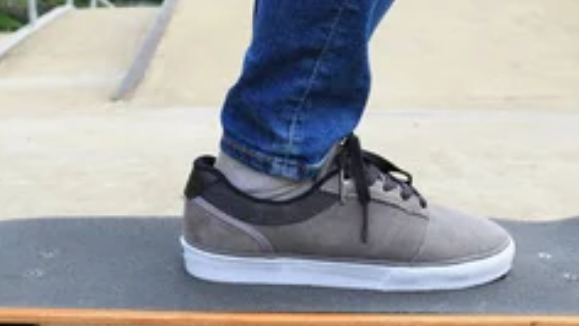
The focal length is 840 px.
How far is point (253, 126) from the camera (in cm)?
66.3
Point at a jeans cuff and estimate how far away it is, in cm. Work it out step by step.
Location: (271, 163)
Edge pixels: (219, 145), (317, 175)
Apparent size = sqrt((317 - 219)^2 + (175 - 145)^2) = 102 px
True size ≈ 8.0 cm
Distance from the camera = focal length * true size / apparent size = 840 * 8.0 / 102 = 65.9 cm
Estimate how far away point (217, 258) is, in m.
0.67
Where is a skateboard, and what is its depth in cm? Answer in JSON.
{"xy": [153, 283], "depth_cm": 66.7}
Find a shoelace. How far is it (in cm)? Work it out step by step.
Location: (371, 175)
Edge pixels: (342, 153), (428, 207)
Apparent size = sqrt((428 - 342)^2 + (207 - 153)^2) = 102 px
True size ≈ 8.1 cm
Distance from the camera = focal length * true size / apparent size = 840 * 8.1 / 102 = 66.7 cm
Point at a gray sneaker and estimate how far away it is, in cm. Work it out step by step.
Location: (339, 231)
Edge pixels: (185, 221), (513, 243)
Apparent size = sqrt((513 - 185)^2 + (243 - 221)^2) = 329 px
True size ≈ 25.8 cm
Distance from the camera = focal length * true size / apparent size = 840 * 25.8 / 329 = 65.9 cm
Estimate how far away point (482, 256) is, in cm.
66.3
